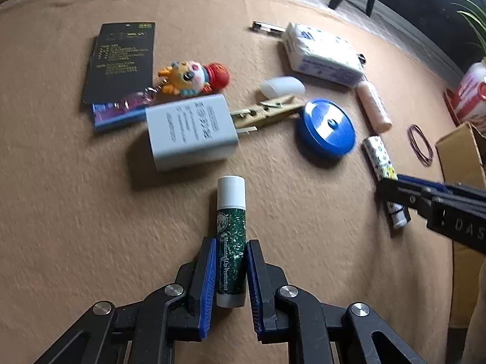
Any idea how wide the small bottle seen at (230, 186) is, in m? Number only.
0.015

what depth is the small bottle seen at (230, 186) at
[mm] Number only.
128

